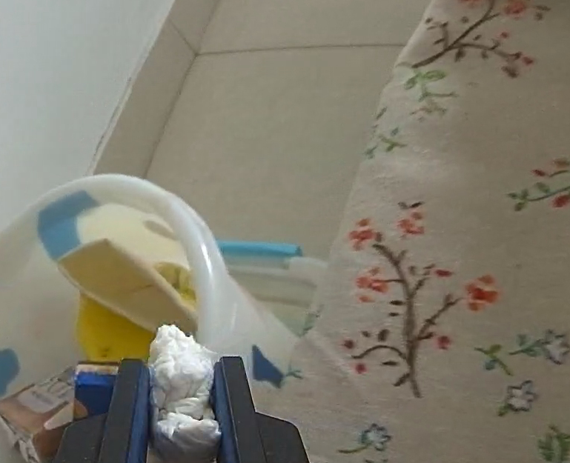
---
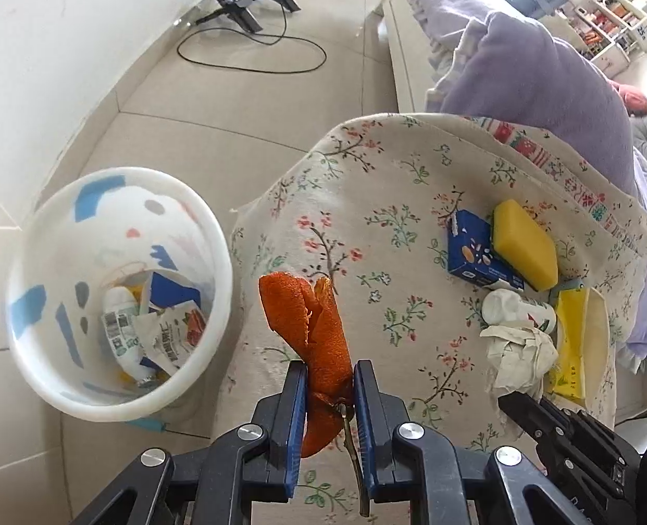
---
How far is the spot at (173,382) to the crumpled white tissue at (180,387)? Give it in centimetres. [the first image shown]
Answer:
0.2 cm
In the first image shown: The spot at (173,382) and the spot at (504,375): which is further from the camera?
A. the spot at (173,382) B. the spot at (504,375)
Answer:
B
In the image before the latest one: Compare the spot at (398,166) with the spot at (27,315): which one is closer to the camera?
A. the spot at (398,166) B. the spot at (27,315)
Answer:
A
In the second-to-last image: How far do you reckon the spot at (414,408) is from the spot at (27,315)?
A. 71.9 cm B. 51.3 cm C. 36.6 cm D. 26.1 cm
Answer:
D
